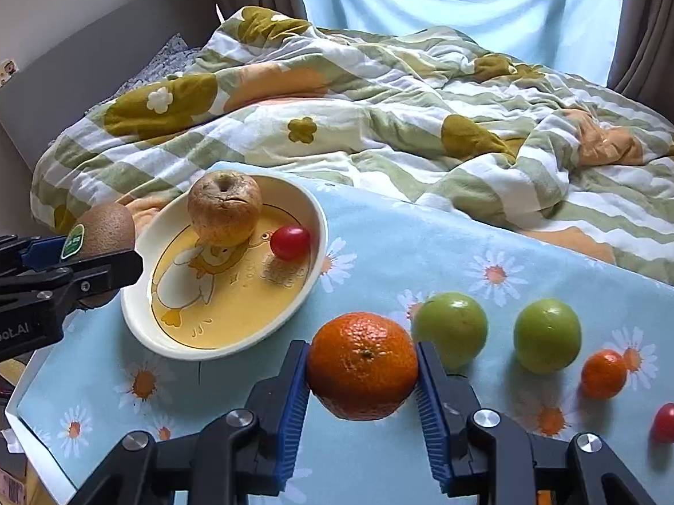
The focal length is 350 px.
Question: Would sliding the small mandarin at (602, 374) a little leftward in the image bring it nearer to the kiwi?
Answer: yes

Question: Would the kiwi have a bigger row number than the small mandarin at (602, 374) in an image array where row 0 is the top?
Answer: no

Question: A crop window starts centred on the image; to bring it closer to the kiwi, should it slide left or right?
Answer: left

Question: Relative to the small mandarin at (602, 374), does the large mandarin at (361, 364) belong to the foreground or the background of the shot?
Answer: the foreground

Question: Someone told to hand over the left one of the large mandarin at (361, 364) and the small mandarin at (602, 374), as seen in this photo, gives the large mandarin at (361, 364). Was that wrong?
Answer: no

